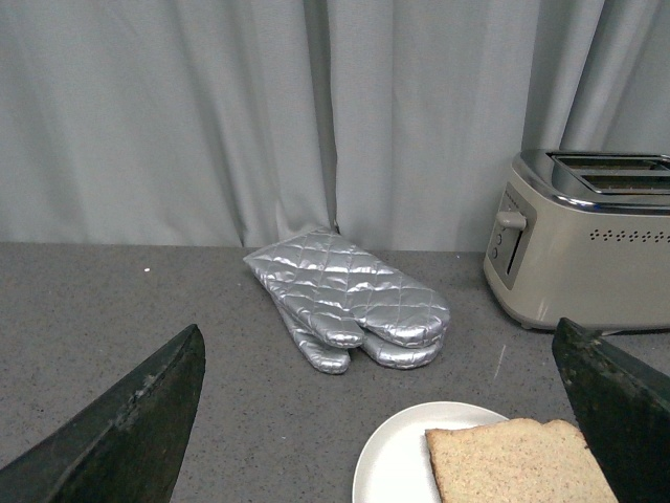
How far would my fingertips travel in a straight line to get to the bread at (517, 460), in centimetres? 33.6 centimetres
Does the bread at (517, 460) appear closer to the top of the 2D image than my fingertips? No
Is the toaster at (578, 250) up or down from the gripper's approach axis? Down
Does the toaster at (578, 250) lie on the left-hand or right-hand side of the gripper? Right
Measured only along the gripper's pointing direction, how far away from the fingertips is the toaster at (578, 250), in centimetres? 30.7 centimetres
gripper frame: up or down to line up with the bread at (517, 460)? Down
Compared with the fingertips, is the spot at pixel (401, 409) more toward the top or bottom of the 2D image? Bottom
